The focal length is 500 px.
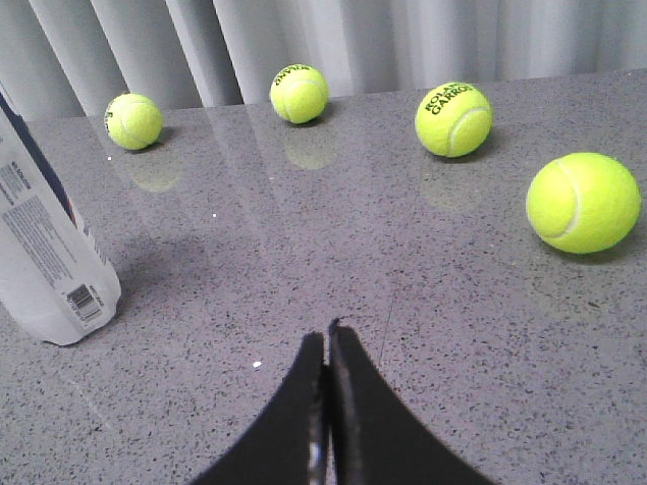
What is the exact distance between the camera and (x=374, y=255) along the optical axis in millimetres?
385

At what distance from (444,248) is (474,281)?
42mm

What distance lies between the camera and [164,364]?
34.0 centimetres

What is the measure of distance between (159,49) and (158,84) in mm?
51

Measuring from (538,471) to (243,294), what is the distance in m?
0.223

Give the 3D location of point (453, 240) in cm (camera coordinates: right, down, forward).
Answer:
(9.9, -0.1, 38.1)

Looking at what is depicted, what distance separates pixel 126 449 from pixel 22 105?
0.733 metres

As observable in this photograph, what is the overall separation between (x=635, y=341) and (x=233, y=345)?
0.794ft

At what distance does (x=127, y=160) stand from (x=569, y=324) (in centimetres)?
51.9

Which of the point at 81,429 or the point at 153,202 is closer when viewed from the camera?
the point at 81,429

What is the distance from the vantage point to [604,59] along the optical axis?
0.575 m

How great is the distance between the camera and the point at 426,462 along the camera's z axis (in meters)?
0.066

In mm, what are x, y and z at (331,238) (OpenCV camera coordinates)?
(7, -3, 412)

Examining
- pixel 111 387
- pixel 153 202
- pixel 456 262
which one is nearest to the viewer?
pixel 111 387

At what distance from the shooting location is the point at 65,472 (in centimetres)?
29.2

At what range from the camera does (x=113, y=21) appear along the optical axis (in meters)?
0.672

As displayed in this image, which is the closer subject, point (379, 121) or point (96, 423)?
point (96, 423)

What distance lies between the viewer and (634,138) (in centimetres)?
44.2

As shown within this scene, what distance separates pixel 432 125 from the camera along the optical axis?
0.445m

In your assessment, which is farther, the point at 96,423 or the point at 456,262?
the point at 456,262

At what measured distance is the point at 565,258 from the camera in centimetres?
34.5

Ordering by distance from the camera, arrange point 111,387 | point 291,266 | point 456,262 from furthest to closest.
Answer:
point 291,266, point 456,262, point 111,387

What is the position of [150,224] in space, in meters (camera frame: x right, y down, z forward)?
(-0.168, -0.017, 0.488)
